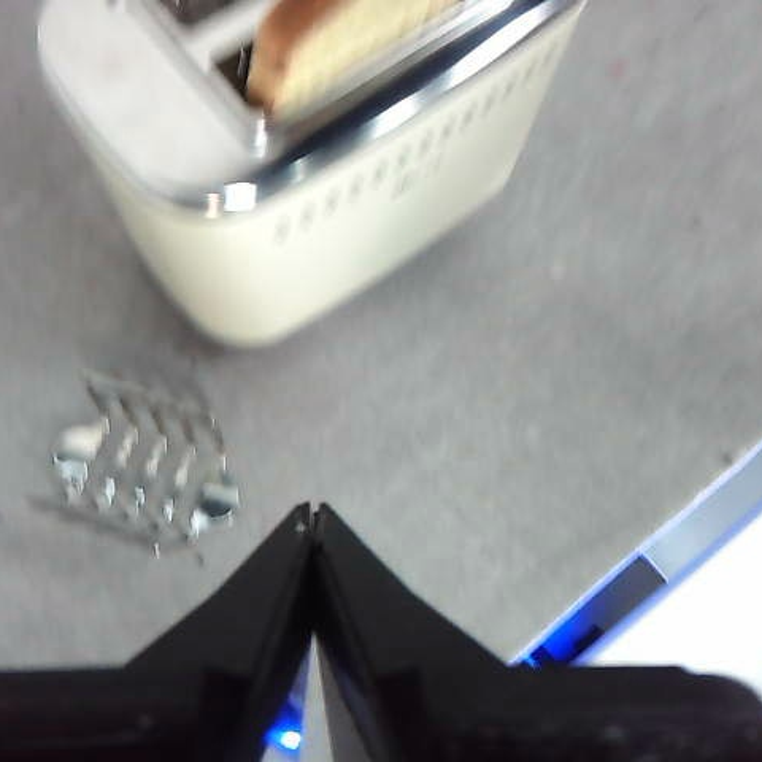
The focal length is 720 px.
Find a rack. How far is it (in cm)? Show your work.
Position in the image: (140, 478)
Edge pixels: (66, 429), (239, 502)
Size in the image = sqrt((239 - 66)^2 + (502 - 429)^2) = 188 px
Actual size ≈ 11.8 cm
Distance from the camera = focal length * actual size / size in the image = 720 * 11.8 / 188 = 45.2 cm
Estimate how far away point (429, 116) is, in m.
0.318
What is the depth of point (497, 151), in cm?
40.9
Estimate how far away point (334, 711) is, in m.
0.107
